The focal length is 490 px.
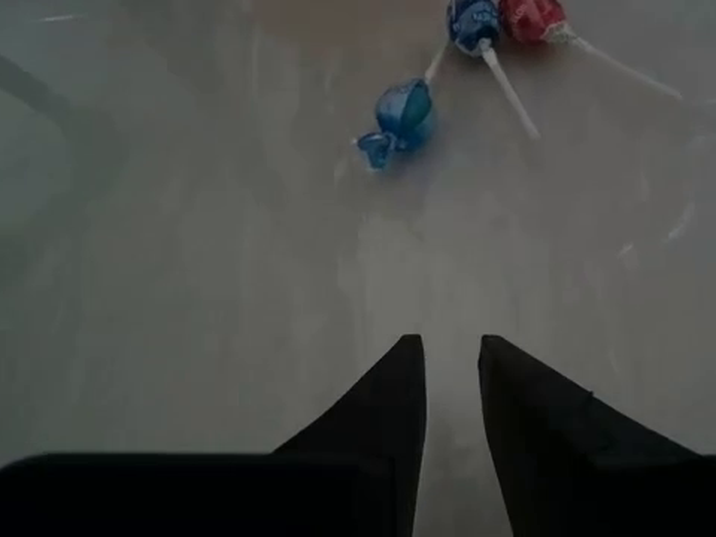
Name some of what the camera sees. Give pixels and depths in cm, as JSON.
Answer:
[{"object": "blue-wrapped candy", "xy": [404, 111], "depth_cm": 15.9}]

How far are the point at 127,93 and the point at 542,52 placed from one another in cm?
18.0

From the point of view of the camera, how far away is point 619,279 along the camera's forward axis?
0.430ft

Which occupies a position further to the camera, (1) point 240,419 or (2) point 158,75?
(2) point 158,75

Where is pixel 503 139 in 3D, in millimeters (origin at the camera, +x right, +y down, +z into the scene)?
(51, -45, 165)

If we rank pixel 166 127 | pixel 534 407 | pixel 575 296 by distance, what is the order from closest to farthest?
pixel 534 407
pixel 575 296
pixel 166 127

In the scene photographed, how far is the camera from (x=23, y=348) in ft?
0.57

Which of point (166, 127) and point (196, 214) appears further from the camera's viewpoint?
point (166, 127)

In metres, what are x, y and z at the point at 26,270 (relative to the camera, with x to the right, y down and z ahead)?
(-0.121, 0.001, 0.191)

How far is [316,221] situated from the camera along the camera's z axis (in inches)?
6.61

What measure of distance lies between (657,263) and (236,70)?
0.604 ft

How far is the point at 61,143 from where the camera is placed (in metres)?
0.22

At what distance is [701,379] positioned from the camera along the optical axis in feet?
0.37

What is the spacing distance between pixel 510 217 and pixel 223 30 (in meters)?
0.17

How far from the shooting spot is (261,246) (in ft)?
0.55

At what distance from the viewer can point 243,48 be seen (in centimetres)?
22.4

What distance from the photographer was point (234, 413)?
0.14 metres

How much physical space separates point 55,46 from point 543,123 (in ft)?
0.80
